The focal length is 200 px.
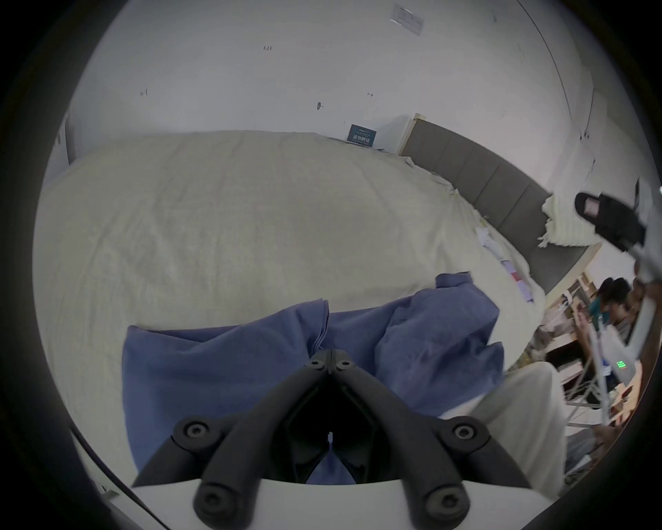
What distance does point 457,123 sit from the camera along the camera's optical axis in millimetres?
1036

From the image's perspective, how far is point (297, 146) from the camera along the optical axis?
62.5 centimetres

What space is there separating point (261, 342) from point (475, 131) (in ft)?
6.597

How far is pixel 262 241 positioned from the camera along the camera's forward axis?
257 mm

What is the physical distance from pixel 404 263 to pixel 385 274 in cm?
5.8

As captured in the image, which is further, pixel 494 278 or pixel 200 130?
pixel 200 130

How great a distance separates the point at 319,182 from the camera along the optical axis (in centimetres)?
43.2

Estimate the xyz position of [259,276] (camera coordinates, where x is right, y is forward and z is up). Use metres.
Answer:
(-0.085, 0.220, -0.013)

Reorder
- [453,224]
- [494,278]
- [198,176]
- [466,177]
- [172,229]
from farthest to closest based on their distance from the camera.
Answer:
[466,177] > [453,224] > [494,278] > [198,176] > [172,229]

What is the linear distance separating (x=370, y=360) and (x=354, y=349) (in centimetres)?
2.1

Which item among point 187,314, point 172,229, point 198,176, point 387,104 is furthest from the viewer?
point 387,104

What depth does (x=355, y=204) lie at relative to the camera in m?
0.406

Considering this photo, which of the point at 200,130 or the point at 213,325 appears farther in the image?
the point at 200,130

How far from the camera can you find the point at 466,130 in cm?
109.1

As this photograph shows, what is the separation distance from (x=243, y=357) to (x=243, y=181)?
339 mm

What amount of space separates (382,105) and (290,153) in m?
0.828

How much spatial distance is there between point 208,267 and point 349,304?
0.177 metres

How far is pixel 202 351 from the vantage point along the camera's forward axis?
130mm

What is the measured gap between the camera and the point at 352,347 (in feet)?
0.581

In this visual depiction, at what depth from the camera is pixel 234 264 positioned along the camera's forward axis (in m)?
0.219

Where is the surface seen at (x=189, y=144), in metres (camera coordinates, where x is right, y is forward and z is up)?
(-0.484, 0.463, 0.412)

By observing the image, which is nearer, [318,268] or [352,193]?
[318,268]

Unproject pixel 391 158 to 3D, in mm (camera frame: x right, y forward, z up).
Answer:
(308, 887, 552)
